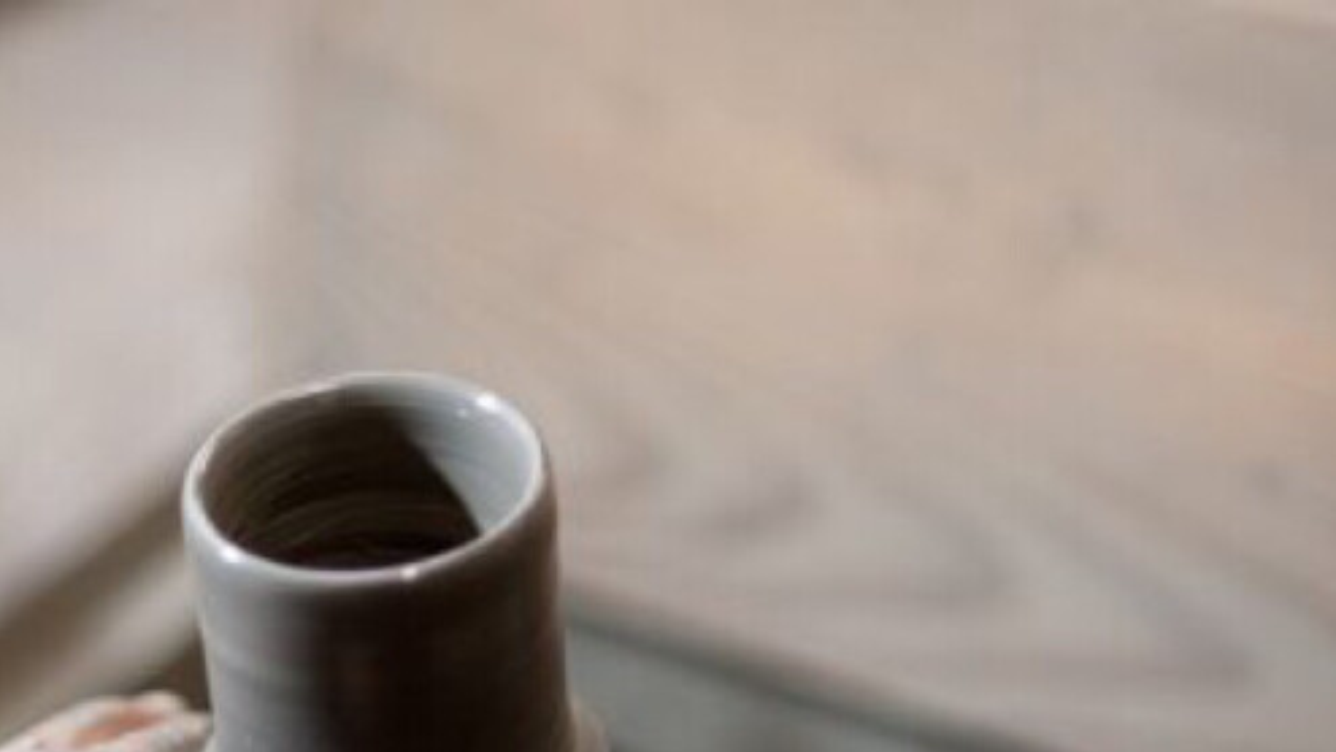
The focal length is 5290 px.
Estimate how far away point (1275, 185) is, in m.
1.581
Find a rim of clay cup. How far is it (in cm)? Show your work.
Location: (342, 396)
Endpoints: (182, 493), (550, 455)
Size in pixels = √((550 - 182)² + (493 - 455)²) = 370 px
Actual size ≈ 8.3 cm
Depth = focal length · actual size / size in pixels = 5290 · 8.3 / 370 = 118.7 cm
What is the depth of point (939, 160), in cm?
164.9
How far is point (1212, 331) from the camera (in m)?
1.614
